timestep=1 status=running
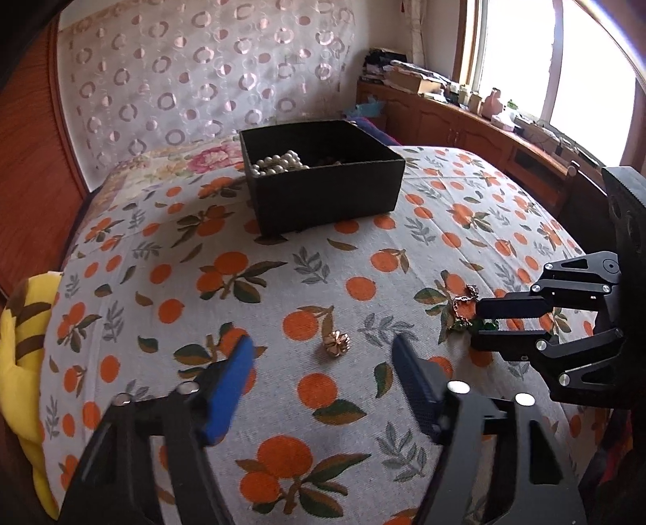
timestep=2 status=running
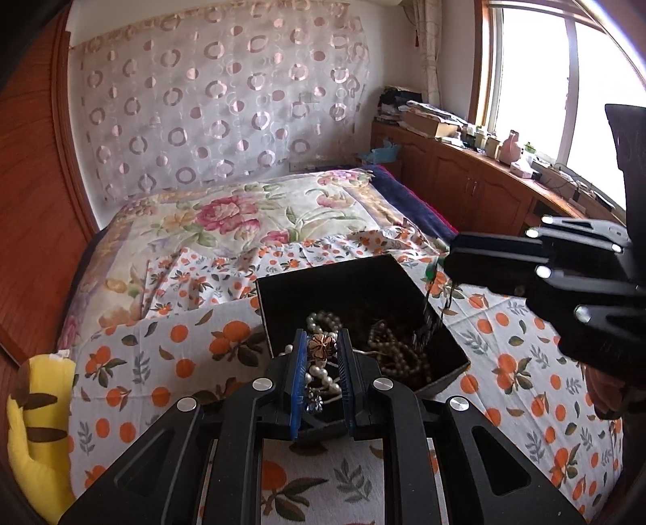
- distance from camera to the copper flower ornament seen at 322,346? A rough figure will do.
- About 5 inches.
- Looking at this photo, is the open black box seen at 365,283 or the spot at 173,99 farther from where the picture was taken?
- The spot at 173,99, by depth.
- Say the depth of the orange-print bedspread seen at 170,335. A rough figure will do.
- About 9 inches.
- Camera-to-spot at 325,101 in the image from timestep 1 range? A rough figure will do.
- Estimated at 70 inches.
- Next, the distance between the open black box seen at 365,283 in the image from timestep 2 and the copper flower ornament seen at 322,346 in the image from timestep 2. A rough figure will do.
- Just about 5 inches.
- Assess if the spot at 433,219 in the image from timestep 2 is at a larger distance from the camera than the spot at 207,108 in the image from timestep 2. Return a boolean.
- false
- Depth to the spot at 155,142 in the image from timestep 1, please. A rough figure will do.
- I'd say 56 inches.
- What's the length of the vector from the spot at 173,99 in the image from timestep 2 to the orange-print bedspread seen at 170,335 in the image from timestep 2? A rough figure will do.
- Roughly 73 inches.
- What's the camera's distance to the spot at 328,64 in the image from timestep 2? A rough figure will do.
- Approximately 56 inches.
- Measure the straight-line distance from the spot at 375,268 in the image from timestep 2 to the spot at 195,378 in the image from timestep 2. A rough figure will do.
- It comes to 8 inches.
